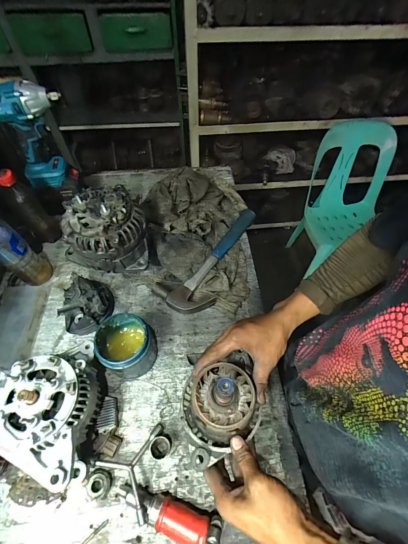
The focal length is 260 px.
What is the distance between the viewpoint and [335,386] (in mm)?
312

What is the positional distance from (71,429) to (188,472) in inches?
7.86

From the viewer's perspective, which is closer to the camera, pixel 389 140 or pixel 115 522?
pixel 115 522

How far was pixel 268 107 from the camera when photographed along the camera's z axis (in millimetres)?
1175

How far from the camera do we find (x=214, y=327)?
1.792ft

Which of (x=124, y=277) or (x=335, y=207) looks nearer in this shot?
(x=124, y=277)

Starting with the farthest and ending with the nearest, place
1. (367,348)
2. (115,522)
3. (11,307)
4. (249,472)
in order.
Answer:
(11,307), (115,522), (249,472), (367,348)

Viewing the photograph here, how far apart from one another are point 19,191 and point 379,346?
0.669 meters

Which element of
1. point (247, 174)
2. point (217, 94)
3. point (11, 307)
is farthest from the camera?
point (247, 174)

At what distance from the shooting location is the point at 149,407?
0.464 m

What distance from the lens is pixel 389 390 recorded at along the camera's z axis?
0.242 metres

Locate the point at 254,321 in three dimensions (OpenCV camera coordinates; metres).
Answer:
(0.079, 0.078, 0.411)

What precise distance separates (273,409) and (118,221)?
0.439 meters

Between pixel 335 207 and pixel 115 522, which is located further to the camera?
pixel 335 207

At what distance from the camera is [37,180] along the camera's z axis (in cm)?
62.9

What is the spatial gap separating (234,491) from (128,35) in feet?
4.852

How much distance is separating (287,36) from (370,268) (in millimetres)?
943

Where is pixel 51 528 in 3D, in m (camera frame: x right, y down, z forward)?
(-0.220, 0.372, 0.378)

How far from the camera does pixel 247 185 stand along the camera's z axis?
1.491m

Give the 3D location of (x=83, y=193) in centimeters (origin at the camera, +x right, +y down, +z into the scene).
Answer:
(-23.1, -15.1, 50.4)

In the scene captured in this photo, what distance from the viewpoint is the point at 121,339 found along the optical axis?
1.601 feet

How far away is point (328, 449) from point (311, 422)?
0.034m

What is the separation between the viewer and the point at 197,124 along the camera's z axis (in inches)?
47.51
